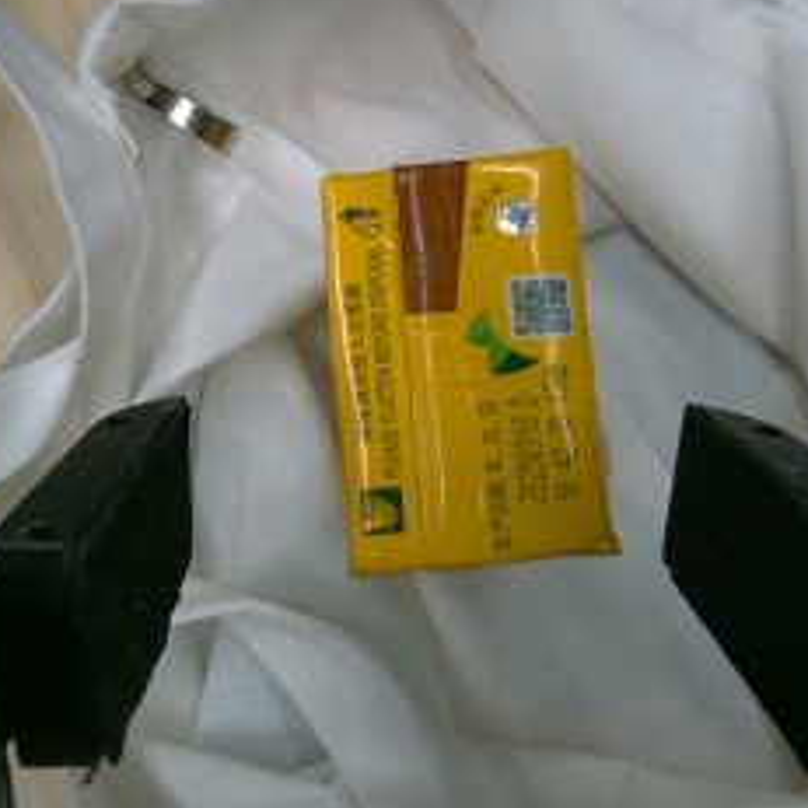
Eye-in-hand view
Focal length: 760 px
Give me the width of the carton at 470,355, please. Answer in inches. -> 1.5 inches
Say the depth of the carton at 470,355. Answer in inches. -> 4.5 inches
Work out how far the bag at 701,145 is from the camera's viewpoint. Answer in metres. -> 0.203 metres
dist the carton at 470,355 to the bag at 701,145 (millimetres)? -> 131 millimetres
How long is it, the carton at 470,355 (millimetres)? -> 62 millimetres
